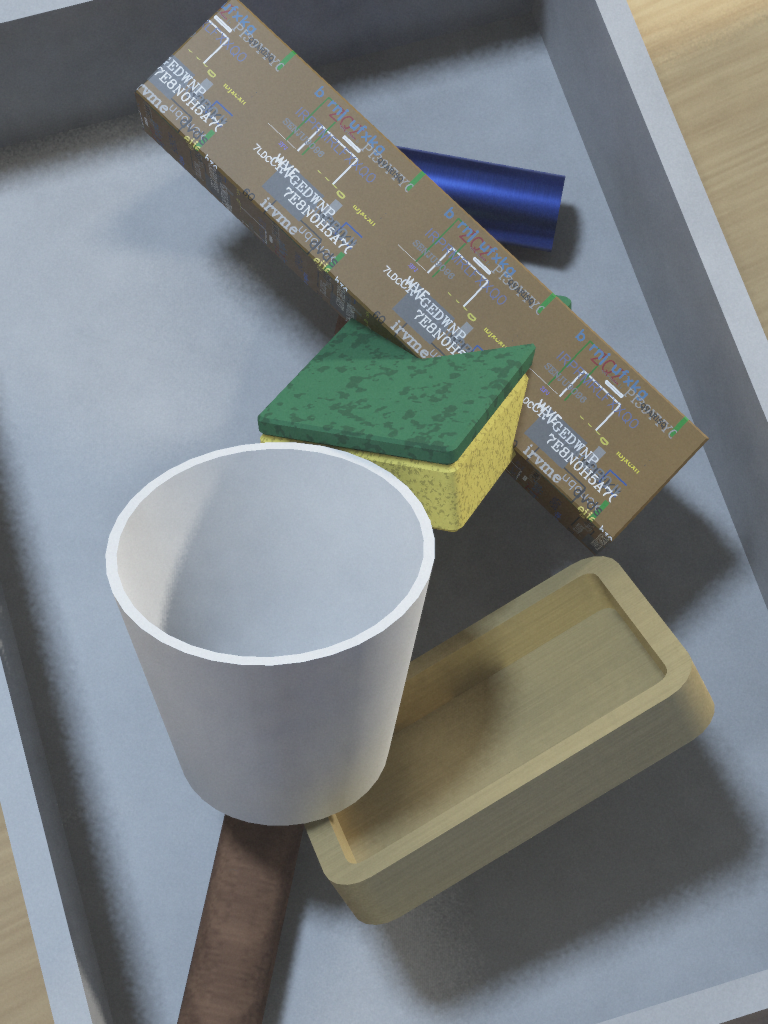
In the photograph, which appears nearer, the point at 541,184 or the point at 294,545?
the point at 294,545

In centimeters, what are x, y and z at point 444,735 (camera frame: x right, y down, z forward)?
(1.8, 6.8, 61.5)

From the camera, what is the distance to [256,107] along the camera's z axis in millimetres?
625

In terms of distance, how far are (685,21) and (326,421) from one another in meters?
0.264

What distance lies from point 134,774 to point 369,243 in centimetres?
18.5

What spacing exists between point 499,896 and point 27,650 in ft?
0.567

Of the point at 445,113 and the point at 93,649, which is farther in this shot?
the point at 445,113

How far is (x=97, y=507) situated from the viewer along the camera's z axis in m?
0.680

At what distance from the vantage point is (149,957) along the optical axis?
2.057 feet

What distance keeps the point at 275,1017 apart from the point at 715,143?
348 millimetres

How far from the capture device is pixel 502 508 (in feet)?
2.238

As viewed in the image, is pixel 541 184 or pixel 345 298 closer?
pixel 345 298

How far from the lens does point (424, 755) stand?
2.008 ft

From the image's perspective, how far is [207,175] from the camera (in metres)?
0.640

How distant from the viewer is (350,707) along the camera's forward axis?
0.545 m

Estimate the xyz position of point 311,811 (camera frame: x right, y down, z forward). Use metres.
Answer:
(-0.021, 0.086, 0.578)

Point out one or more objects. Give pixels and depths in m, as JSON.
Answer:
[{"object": "cup", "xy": [274, 591], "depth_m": 0.609}]

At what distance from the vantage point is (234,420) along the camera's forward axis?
0.692 m
